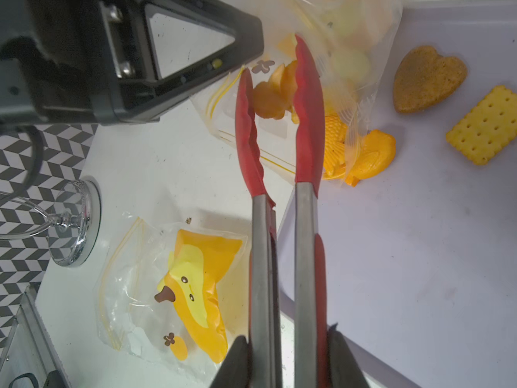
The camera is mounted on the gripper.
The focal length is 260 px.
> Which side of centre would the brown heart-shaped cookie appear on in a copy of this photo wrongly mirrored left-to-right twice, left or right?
right
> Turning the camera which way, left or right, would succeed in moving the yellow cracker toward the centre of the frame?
right
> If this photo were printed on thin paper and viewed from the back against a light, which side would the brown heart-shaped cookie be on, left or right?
left
